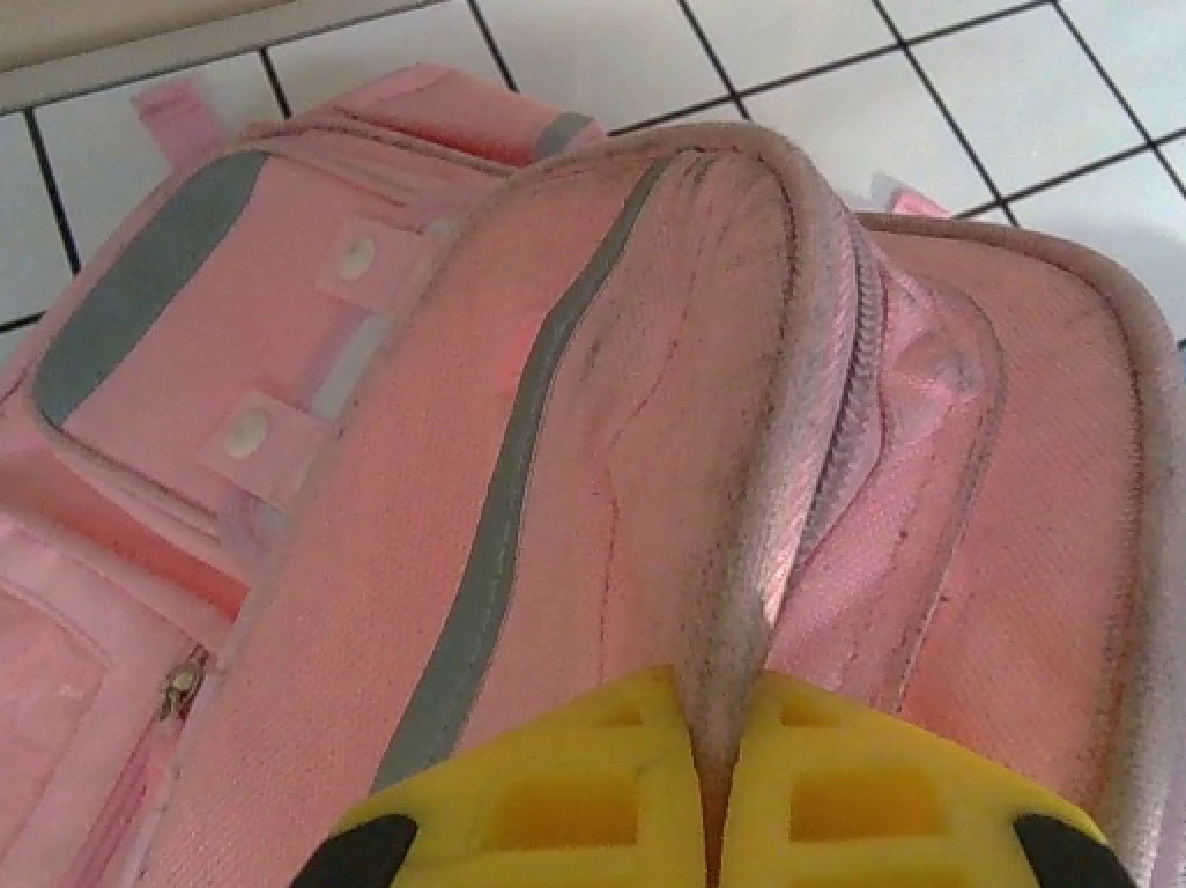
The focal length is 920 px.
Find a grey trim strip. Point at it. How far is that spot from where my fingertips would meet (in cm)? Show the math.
Where the fingertips would meet: at (693, 717), depth ~ 9.4 cm
Grey trim strip: at (183, 234), depth ~ 35.9 cm
Forward = object depth - fingertip depth = 35.9 - 9.4 = 26.5 cm
Right of the fingertips ~ -19.7 cm
Down from the fingertips ~ -9.3 cm
Straight-line distance = sqrt(forward**2 + right**2 + down**2) = sqrt(26.5**2 + (-19.7)**2 + (-9.3)**2) = 34.3 cm
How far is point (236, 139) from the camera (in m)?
0.39
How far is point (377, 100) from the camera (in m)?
0.40
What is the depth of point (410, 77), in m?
0.41
